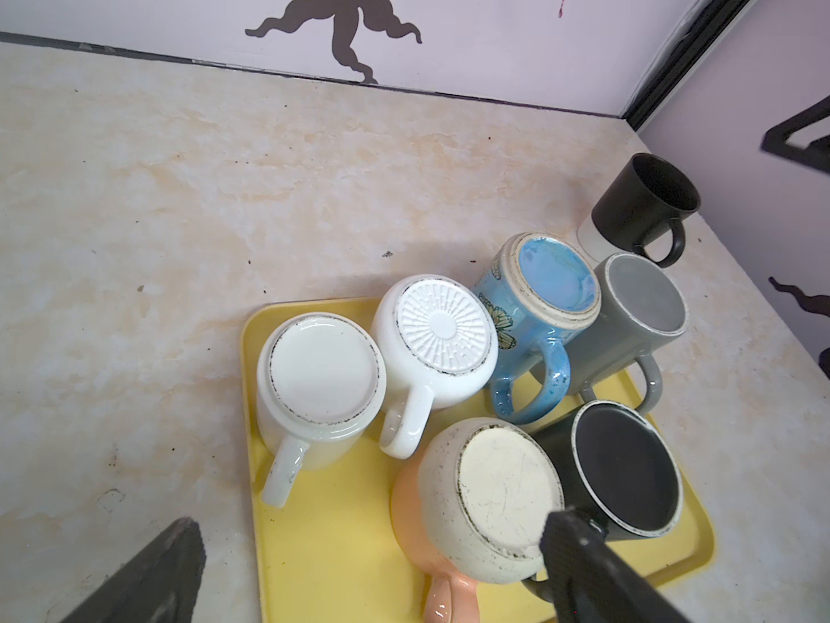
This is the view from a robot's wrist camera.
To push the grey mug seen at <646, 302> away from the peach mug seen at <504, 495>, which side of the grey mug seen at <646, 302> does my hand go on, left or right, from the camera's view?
Left.
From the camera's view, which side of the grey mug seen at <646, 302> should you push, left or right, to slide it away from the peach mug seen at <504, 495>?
Left.
